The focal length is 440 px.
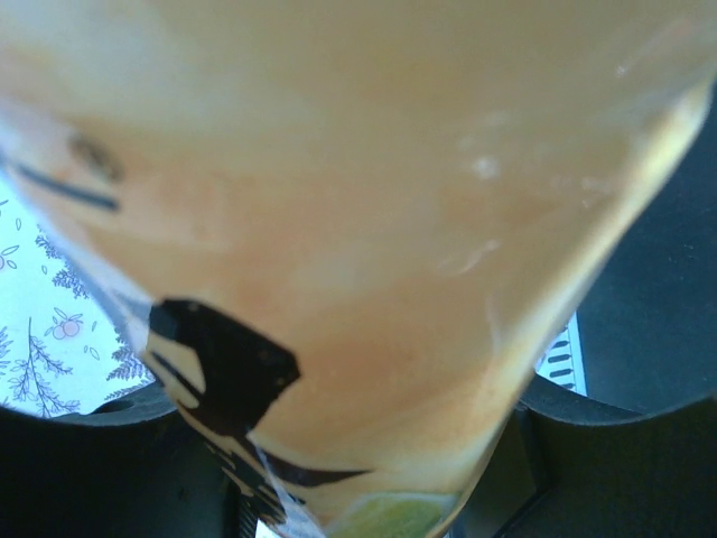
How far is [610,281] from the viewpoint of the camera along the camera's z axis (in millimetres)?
332

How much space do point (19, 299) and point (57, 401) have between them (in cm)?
7.0

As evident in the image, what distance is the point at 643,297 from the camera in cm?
33.6

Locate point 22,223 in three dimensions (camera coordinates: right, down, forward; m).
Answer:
(-0.213, -0.030, 0.279)

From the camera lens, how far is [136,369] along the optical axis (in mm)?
287

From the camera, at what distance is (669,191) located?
0.339 m

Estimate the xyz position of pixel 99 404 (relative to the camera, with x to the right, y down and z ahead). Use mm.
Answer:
(-166, 87, 283)

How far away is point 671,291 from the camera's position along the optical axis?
33.9 centimetres

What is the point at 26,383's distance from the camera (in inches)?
10.95

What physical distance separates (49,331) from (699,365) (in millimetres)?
474

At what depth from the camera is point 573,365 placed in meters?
0.328

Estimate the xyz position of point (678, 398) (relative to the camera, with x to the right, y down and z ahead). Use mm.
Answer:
(253, 100, 339)

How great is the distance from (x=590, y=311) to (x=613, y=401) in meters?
0.072

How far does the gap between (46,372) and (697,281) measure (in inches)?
18.74

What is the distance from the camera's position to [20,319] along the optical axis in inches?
10.95

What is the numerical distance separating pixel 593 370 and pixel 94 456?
1.166ft

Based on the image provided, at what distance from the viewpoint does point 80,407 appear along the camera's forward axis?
283 mm
